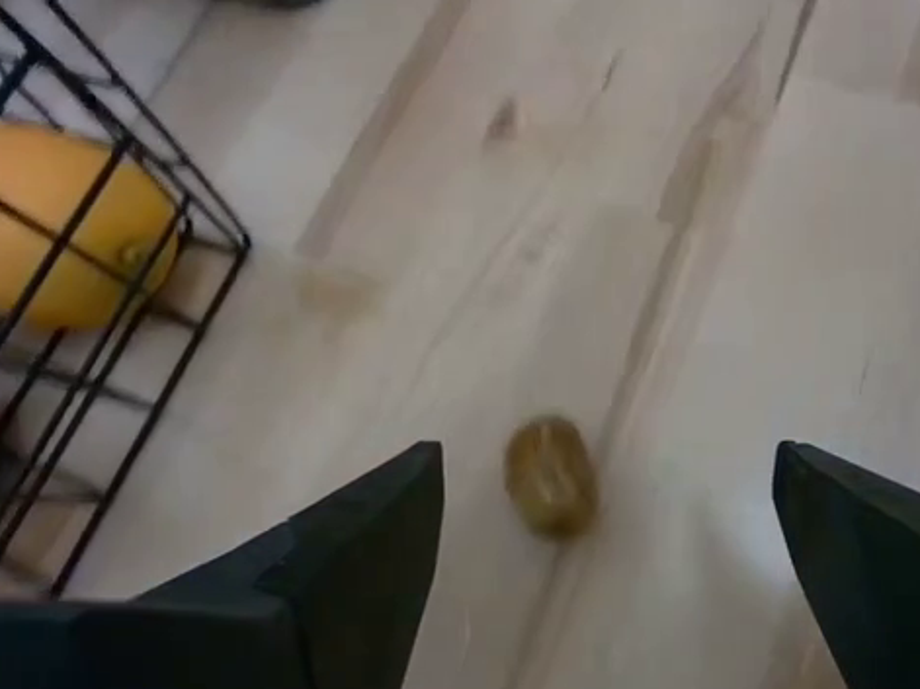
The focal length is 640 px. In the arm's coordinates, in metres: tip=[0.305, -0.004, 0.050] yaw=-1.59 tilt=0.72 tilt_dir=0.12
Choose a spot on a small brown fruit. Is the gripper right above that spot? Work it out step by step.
Small brown fruit: at (551, 475)
Going straight down, the gripper lands at: (623, 511)
Error right in the image ≈ -0.017 m
Error up in the image ≈ 0.007 m
Image right, in the arm's axes = (cos(yaw), sin(yaw)) = (cos(-1.59), sin(-1.59)) = (-0.019, -1.000)
Image up, in the arm's axes = (-sin(yaw), cos(yaw)) = (1.000, -0.019)
Move = error right × image right + error up × image up = -0.017 × (-0.019, -1.000) + 0.007 × (1.000, -0.019) = (0.007, 0.017) m
Goal = tip + move = (0.305, -0.004) + (0.007, 0.017) = (0.312, 0.013) m
Length of the move = √(0.007² + 0.017²) = 0.018 m
Lined up (within 0.02 m)? 0.018 < 0.02, so yes
